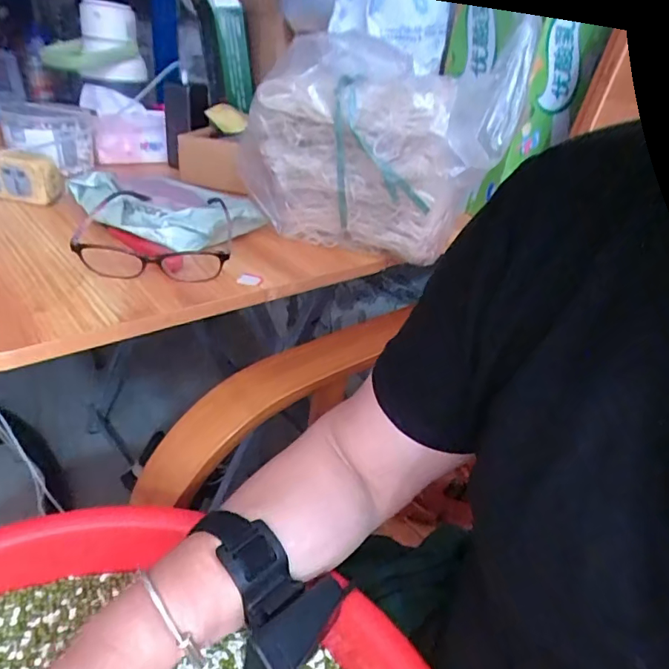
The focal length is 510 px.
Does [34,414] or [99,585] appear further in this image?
[34,414]

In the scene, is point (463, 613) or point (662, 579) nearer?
point (662, 579)

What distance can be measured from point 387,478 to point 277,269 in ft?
0.858

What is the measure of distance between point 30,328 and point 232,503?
0.212 meters

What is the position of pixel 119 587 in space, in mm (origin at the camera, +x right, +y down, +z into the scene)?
(-174, 205, 411)

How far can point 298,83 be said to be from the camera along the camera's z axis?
1.689 ft

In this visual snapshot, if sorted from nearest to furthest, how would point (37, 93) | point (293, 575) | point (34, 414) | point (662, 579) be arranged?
point (662, 579), point (293, 575), point (34, 414), point (37, 93)

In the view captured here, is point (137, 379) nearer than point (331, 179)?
No

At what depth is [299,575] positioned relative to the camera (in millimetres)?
338

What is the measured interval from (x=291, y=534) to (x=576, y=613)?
18.0 centimetres

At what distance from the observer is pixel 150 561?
1.353 ft

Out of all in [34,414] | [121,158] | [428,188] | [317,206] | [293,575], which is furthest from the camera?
[34,414]

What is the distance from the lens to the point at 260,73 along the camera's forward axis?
94.1 centimetres

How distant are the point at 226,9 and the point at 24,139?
0.375 m

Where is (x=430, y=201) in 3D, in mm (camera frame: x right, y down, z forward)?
(105, -146, 556)

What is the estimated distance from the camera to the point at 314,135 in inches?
21.65

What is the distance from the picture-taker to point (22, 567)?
400mm

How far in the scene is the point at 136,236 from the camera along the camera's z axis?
0.530m

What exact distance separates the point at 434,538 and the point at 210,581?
0.208 m

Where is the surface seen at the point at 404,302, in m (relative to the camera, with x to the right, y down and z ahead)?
(0.162, -0.075, 1.177)

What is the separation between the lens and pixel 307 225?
2.016ft

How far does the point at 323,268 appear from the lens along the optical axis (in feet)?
1.820

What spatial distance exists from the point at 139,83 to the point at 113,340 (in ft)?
2.415
